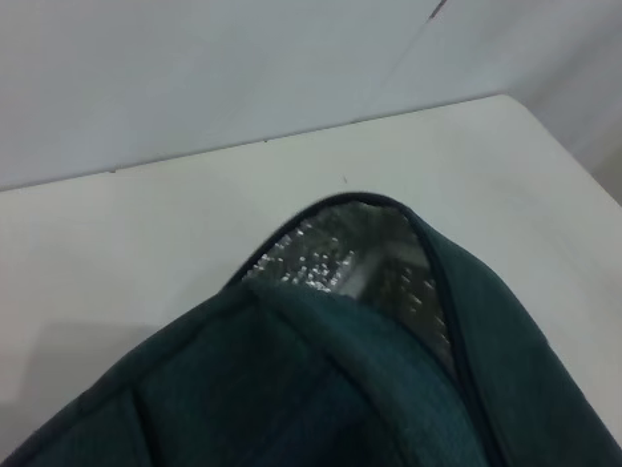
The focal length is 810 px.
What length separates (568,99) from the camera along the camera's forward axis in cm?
104.3

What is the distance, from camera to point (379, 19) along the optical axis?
1.730ft

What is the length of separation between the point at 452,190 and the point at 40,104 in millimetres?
378

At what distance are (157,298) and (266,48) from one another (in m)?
0.156

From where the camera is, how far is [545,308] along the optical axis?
62.9 cm

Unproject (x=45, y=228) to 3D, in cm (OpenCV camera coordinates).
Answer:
(-13.9, -0.3, 42.1)

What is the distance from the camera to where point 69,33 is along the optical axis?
35.2cm

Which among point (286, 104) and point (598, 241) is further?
point (598, 241)

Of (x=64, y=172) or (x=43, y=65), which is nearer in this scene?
(x=43, y=65)

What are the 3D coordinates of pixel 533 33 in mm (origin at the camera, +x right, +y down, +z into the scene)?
(201, -180, 744)

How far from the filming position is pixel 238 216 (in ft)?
1.667

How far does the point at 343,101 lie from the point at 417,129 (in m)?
0.119

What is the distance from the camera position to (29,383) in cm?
36.3

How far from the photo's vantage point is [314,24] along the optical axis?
1.574 ft

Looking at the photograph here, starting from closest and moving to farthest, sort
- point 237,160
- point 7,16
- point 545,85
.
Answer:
point 7,16
point 237,160
point 545,85

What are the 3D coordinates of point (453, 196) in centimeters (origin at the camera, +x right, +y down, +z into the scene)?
(11.6, -3.0, 66.3)

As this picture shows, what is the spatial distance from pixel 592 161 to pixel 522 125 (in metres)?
0.863

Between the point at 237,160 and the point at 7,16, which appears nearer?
the point at 7,16

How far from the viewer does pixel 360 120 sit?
0.656m

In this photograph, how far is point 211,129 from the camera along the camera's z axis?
50.9cm

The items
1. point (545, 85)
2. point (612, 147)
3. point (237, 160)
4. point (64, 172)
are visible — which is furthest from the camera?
point (612, 147)

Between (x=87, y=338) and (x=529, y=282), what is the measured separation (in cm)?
37.3
